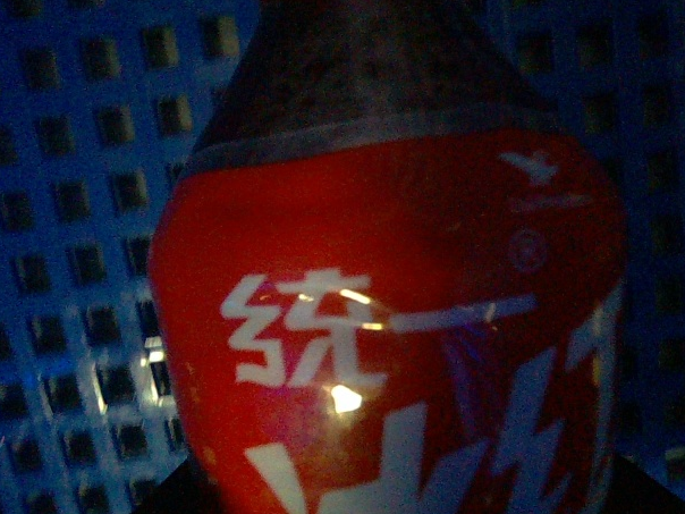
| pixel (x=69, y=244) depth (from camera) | 0.11 m |
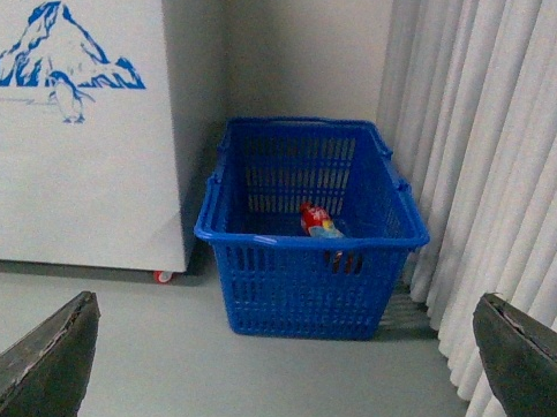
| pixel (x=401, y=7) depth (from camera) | 0.93 m |
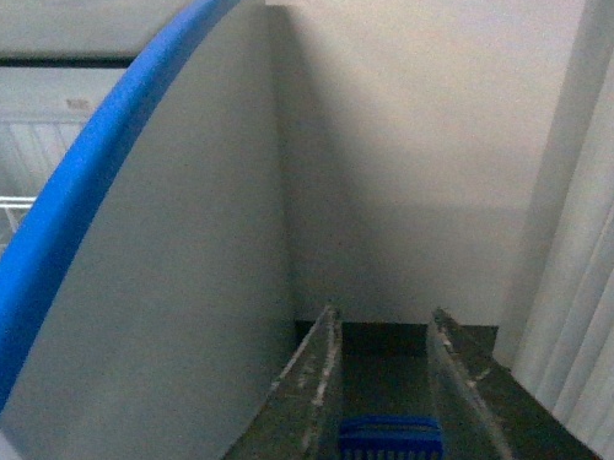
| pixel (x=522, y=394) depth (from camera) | 0.07 m |
